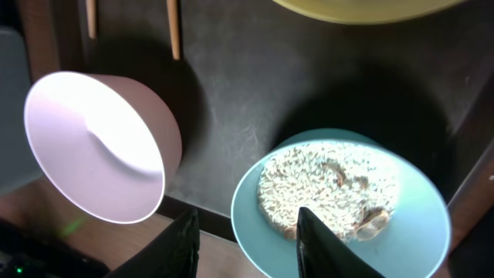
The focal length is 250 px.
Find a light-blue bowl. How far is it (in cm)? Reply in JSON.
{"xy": [404, 253], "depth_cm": 15.2}
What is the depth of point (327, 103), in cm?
16.4
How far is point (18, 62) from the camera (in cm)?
21.9
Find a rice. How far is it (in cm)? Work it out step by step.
Position in the image: (333, 177)
Edge pixels: (258, 187), (396, 194)
Apparent size = √((396 - 258)² + (194 - 187)²) = 138 px
Physical size ≈ 9.2 cm
Depth = focal length · physical size / apparent size = 250 · 9.2 / 138 = 16.7 cm
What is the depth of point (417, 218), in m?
0.149
